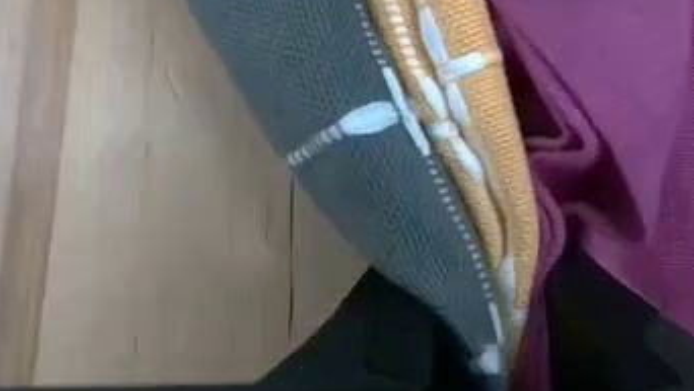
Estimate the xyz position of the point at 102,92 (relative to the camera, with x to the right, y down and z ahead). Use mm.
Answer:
(-36, -16, 101)

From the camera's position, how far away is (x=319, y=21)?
72mm

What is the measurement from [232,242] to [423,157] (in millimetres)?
44

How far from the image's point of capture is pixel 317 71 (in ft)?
0.241

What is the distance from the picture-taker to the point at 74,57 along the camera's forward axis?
0.329ft

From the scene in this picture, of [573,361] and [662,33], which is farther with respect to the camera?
[662,33]

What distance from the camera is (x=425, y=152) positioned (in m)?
0.073

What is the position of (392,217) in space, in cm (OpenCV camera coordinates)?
(0.5, 0.2, 7.4)

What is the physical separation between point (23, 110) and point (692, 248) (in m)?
0.107

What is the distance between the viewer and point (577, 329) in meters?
0.070

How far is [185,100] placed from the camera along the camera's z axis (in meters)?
0.105

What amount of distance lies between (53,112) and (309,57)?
0.046m

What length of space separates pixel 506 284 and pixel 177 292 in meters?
0.052

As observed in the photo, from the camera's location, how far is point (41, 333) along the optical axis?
0.326 feet

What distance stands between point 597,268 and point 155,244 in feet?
0.212

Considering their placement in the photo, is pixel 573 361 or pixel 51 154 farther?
pixel 51 154

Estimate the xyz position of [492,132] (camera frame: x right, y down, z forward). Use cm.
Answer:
(1.7, -0.7, 7.5)

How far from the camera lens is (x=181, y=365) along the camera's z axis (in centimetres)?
10.4

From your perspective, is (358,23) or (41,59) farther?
(41,59)

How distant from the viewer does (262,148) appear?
0.109m

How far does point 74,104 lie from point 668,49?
9.3 centimetres
